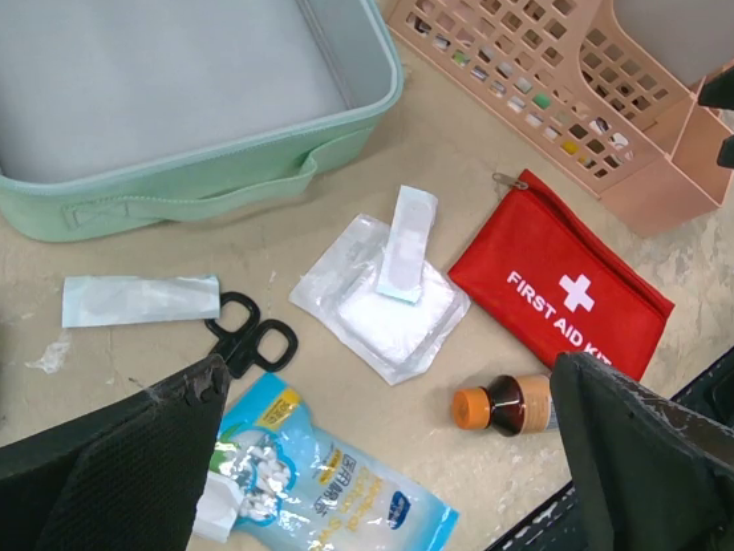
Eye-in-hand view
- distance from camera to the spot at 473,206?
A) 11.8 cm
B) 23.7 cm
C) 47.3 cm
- C
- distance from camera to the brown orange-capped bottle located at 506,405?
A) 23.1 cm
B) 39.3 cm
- B
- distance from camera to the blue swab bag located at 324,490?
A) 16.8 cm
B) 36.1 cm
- B
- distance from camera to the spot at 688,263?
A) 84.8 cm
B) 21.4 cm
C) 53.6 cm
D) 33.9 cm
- C
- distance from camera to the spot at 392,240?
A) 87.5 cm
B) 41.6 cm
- B
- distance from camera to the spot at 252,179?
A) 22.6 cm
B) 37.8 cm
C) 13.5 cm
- B
